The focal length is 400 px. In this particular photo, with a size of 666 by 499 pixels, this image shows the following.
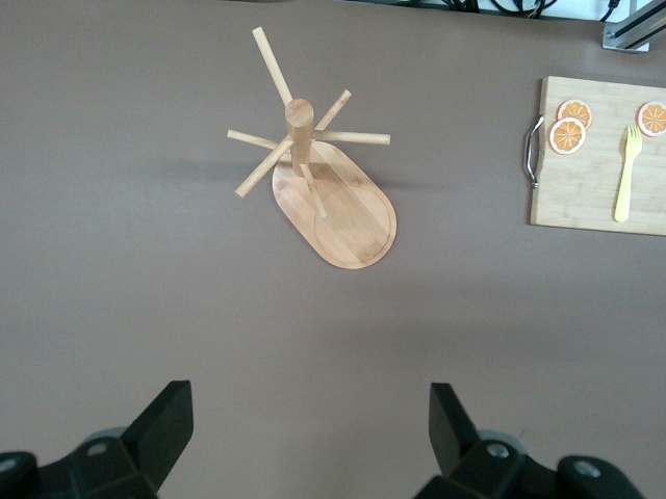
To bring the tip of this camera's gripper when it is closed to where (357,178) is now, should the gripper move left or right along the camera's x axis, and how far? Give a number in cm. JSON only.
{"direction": "right", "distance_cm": 4.3}

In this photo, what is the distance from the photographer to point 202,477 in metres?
0.634

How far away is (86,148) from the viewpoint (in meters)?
0.596

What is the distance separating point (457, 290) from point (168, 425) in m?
0.581

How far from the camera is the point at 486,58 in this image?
64.2cm

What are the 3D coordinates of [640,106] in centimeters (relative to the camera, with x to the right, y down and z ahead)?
(49.5, -24.0, 65.1)

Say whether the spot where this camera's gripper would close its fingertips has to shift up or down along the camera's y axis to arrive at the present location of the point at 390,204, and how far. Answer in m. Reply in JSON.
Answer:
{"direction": "up", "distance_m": 0.140}

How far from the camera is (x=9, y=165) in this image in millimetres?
588

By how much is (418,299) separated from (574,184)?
314 millimetres

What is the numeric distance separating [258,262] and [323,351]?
174 millimetres

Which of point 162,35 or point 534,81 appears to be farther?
point 534,81

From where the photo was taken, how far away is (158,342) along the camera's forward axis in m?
0.618

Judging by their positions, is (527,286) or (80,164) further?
(527,286)

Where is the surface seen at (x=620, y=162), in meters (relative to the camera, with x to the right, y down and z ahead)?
(0.464, -0.149, 0.652)

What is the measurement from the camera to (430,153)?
0.641 m

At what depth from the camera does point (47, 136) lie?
590mm

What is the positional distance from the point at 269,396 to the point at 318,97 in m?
0.475

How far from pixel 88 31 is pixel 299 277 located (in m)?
0.478

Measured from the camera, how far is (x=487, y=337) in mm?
661

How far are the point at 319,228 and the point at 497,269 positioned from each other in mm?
299

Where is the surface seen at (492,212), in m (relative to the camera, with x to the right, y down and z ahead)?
(0.254, -0.067, 0.653)

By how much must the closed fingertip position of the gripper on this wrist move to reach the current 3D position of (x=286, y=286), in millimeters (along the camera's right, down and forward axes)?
(-67, -11, 466)

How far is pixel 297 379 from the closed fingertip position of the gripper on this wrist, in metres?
0.496

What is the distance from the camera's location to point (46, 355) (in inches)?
23.79

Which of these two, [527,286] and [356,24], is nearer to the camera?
[356,24]
